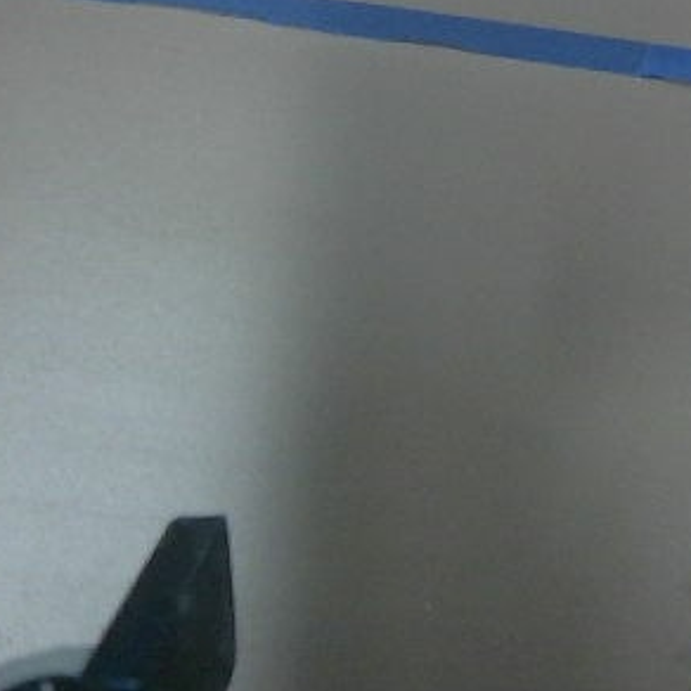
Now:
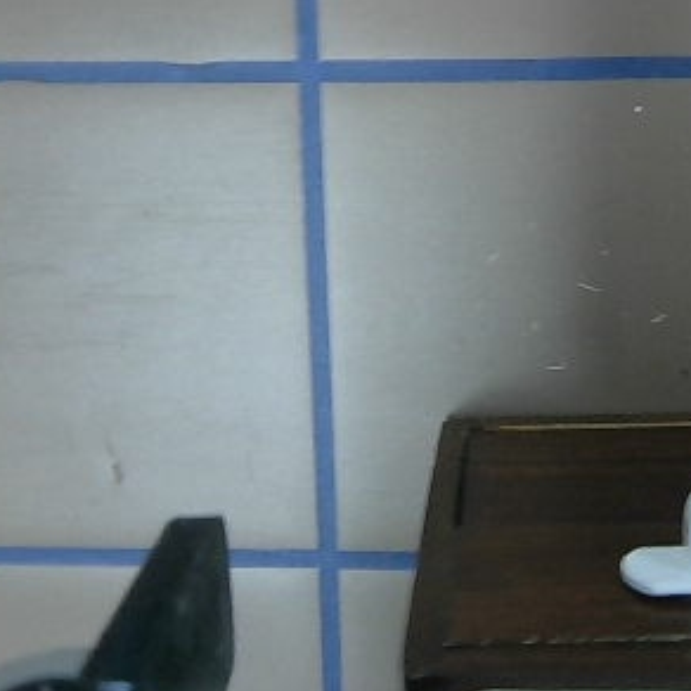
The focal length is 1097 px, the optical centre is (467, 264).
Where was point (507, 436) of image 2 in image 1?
out of view
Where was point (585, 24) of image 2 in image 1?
hidden
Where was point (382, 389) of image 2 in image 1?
out of view
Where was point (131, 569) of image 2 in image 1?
out of view
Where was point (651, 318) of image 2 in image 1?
out of view
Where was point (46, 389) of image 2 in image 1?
out of view
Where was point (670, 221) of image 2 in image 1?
out of view
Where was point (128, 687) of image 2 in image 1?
on the gripper
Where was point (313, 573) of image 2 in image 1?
out of view
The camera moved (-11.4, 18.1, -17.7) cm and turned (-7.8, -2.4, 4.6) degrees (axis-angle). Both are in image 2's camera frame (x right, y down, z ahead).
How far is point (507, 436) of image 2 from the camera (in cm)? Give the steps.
Match in image 1: out of view, so can't triangulate
Estimated depth ≈ 49.9 cm
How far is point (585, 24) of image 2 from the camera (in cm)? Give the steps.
Match in image 1: hidden, so can't triangulate
Estimated depth ≈ 49.5 cm
